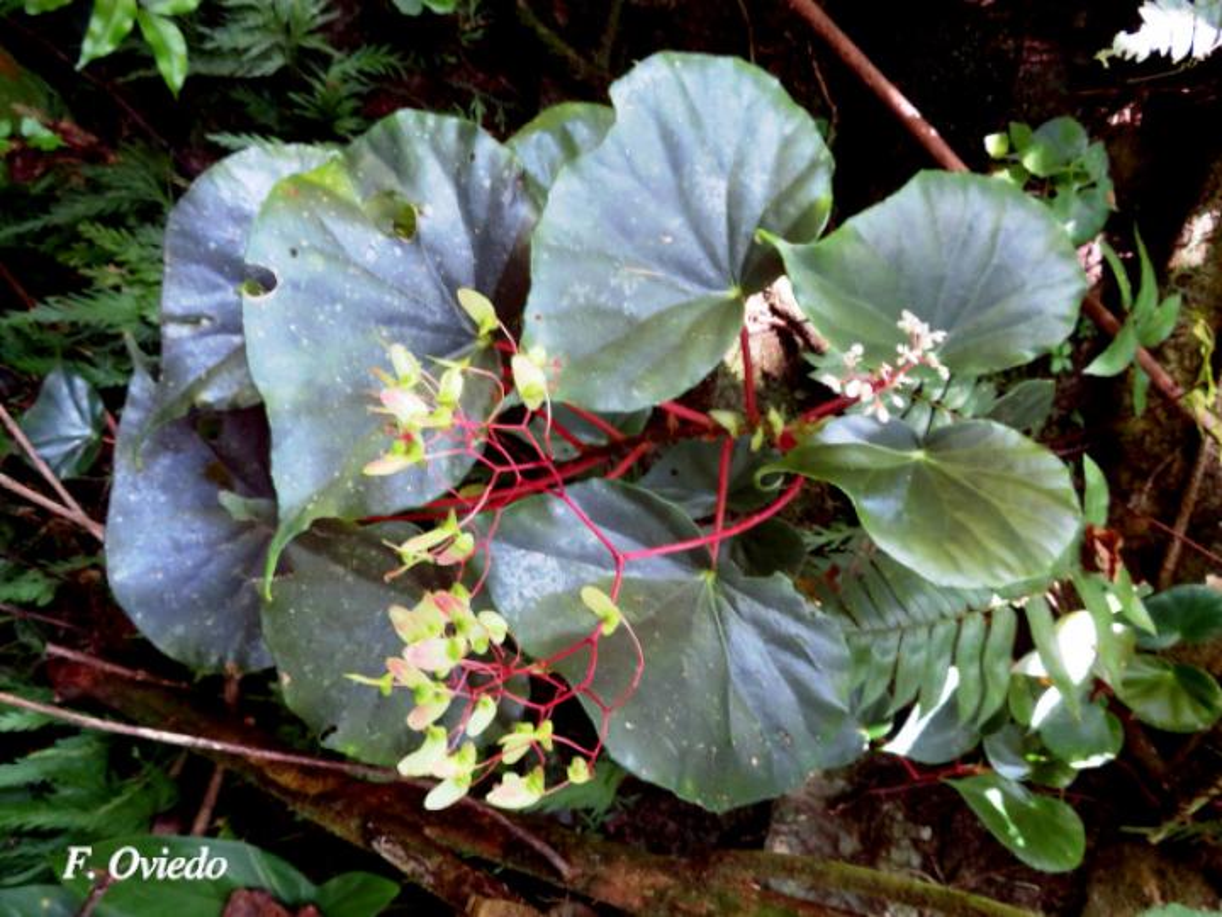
> Which is at a greater distance from the camera, the fern frond at <920, 637> or the leaf with hole at <375, 304>?
fern frond
> Depth to the red stem at <725, 532>, please. (in centimeters)
42.8
> Assess if point <1168, 449> is at a larger distance from the camera than the flower cluster at <450, 615>.
yep
> How far from the camera would you say point <347, 301> is in centimeters?
41.6
> Estimate the distance between the camera and point <608, 31>. (in centimeters)
61.8
> camera to point <693, 5> distance pls
(in centimeters)
61.5
